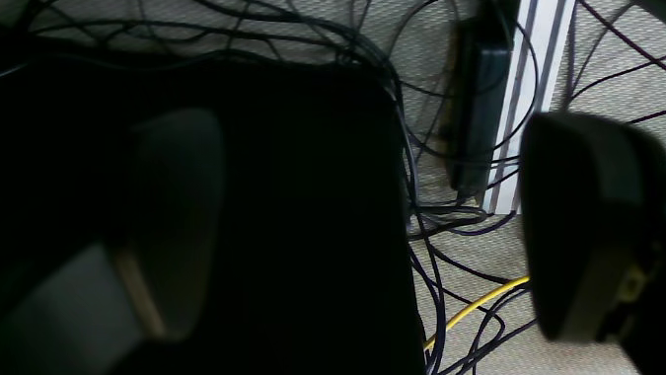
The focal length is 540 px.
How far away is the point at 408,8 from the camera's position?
628mm

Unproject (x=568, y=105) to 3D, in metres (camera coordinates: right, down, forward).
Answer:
(0.314, -0.110, 0.682)

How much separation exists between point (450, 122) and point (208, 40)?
318mm

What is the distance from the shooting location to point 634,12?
2.035 feet

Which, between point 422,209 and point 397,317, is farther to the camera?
point 422,209

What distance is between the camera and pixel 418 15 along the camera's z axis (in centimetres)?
63.1

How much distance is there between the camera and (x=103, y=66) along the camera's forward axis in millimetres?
620

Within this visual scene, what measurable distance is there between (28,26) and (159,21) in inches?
5.96

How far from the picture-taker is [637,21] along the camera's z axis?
2.053ft

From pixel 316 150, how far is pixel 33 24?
0.410 metres

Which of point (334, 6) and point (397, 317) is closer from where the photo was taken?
point (397, 317)

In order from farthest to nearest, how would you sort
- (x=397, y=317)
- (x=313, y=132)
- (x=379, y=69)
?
(x=379, y=69)
(x=313, y=132)
(x=397, y=317)

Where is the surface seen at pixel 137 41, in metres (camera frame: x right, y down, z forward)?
(-0.233, -0.176, 0.669)

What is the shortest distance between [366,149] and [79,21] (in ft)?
1.321

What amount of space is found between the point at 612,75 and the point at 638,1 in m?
0.386

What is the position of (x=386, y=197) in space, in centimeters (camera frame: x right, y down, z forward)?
(4.4, 0.8, 43.2)

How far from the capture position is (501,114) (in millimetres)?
635

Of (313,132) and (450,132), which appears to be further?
(450,132)

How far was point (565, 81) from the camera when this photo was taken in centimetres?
65.8

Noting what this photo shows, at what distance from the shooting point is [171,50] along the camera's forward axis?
2.203ft

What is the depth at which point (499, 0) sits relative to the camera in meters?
0.581

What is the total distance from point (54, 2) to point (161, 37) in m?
0.120

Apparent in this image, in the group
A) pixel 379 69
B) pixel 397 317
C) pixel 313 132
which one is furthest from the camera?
pixel 379 69
